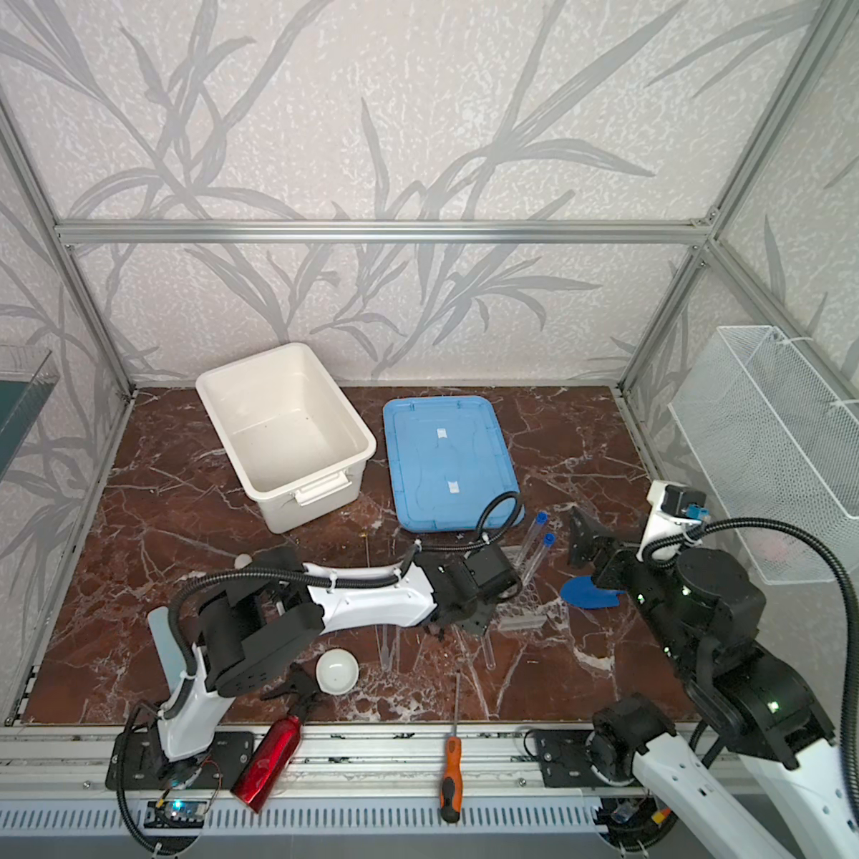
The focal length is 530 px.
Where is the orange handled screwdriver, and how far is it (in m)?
(451, 785), 0.713 m
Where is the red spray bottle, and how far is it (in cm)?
(264, 770), 70.8 cm
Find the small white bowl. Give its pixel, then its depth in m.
(336, 669), 0.825 m
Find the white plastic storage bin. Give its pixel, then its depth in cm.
(301, 448), 111.8 cm
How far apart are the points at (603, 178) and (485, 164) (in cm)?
21.1
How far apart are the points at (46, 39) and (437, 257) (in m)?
0.701
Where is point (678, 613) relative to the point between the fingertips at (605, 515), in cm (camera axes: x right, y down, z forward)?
-2.0, 6.3, -18.9
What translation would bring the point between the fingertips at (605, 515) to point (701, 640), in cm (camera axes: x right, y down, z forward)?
-0.7, 8.4, -20.2
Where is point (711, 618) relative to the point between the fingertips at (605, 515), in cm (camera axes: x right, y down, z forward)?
-0.5, 6.0, -21.2
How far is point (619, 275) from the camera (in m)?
1.067
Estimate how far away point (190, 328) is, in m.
1.162
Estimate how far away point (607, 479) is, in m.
1.079
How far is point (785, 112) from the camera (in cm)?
80.1
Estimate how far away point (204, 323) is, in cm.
115.1
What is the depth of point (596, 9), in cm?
73.8
